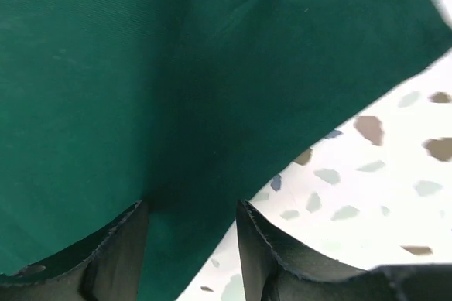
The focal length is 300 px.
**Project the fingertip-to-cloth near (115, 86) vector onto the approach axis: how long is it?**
4 centimeters

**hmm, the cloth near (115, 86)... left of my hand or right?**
left

